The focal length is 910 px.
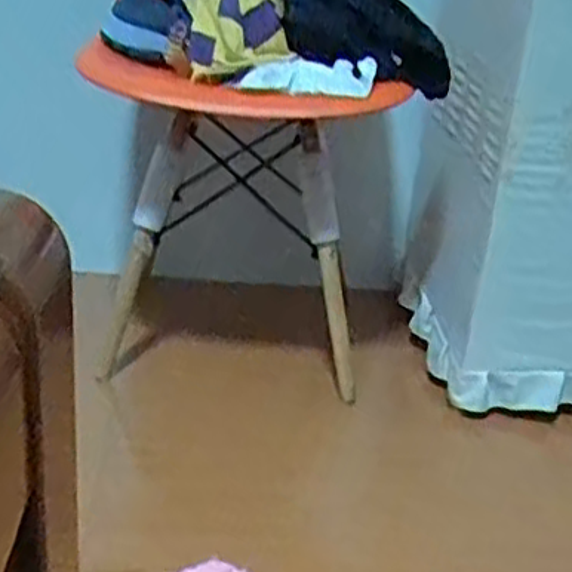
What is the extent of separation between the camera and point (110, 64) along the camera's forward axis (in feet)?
4.150

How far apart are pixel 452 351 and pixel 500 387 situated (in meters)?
0.091

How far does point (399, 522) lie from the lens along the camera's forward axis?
1.041 metres

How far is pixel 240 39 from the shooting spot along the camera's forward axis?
123.0 cm

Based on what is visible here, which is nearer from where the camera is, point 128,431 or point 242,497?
point 242,497

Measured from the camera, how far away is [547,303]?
1.332 meters

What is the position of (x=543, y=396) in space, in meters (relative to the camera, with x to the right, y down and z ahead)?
(0.372, 0.160, 1.306)

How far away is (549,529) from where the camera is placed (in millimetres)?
1034

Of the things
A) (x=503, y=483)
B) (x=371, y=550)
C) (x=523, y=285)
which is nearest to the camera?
(x=371, y=550)

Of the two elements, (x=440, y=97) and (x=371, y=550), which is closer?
(x=371, y=550)

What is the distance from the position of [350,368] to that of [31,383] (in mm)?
882

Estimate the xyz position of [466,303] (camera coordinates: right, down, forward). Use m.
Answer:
(0.304, 0.029, 1.534)

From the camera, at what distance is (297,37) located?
1380mm

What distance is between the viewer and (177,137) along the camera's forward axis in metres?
1.358

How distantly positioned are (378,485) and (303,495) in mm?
94

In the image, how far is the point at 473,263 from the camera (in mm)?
1436

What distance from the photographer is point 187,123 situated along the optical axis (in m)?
1.319

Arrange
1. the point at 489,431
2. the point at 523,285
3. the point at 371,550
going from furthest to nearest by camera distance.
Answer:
the point at 523,285, the point at 489,431, the point at 371,550

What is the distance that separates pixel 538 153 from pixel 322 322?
442 mm

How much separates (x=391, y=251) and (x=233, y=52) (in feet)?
1.962

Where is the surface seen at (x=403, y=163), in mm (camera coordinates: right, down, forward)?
(199, -205, 1545)

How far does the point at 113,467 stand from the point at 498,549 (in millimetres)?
566
